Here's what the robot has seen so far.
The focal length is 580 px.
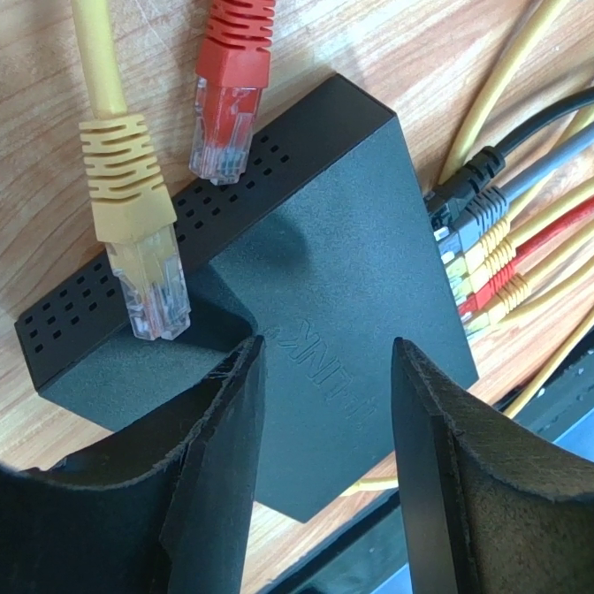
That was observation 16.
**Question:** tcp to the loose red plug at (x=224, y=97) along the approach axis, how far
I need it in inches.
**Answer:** 0.9 in

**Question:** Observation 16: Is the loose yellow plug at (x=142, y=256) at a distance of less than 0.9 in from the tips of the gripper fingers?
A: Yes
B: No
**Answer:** B: No

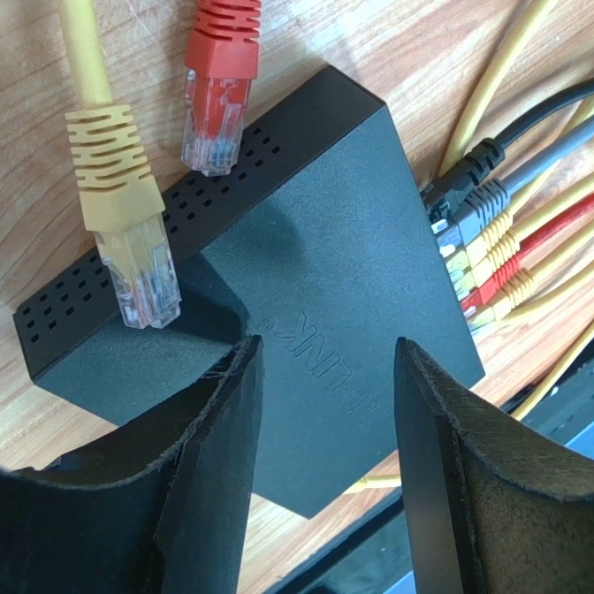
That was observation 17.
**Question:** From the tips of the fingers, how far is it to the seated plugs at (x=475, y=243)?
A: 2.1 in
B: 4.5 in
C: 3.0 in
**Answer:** C: 3.0 in

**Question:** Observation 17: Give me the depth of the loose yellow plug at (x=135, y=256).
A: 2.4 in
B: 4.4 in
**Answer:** B: 4.4 in

